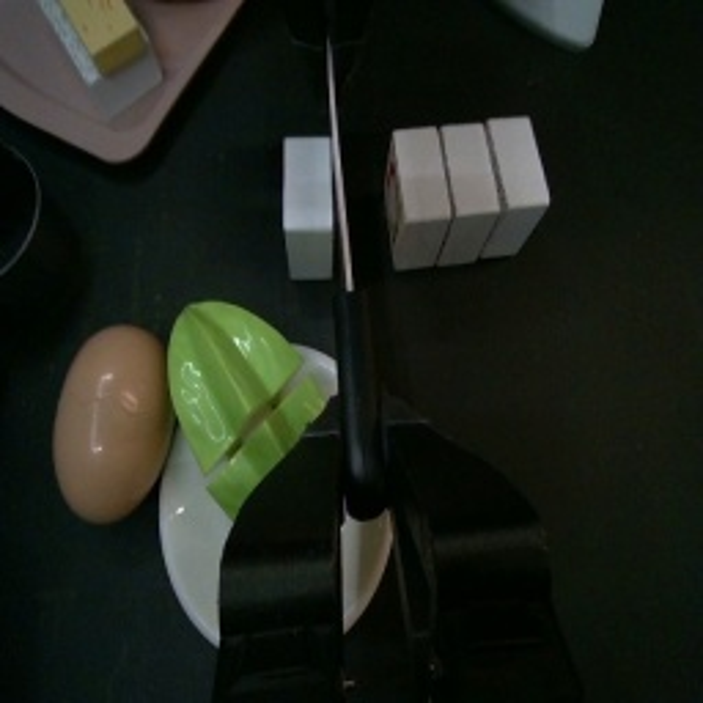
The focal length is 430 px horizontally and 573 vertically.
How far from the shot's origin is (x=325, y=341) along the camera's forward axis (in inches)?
8.22

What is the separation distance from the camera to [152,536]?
0.604 feet

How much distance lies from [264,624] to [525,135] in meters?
0.179

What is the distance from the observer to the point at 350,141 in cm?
23.7

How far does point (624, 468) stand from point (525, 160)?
118mm

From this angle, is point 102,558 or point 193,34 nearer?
point 102,558

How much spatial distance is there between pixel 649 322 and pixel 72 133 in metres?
0.305

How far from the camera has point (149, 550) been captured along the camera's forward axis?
0.183m

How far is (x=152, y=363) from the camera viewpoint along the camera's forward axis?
172mm

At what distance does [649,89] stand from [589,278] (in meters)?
0.110

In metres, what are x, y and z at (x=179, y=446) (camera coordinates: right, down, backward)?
(-0.073, 0.029, -0.182)

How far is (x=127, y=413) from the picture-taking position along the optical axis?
160 mm

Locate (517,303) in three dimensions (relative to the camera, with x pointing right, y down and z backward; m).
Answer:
(0.084, -0.019, -0.218)

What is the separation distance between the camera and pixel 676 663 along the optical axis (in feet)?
0.602

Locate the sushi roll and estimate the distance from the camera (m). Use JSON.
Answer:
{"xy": [457, 193], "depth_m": 0.178}

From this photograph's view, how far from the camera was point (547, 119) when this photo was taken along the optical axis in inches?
9.73

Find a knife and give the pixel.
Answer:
(344, 262)
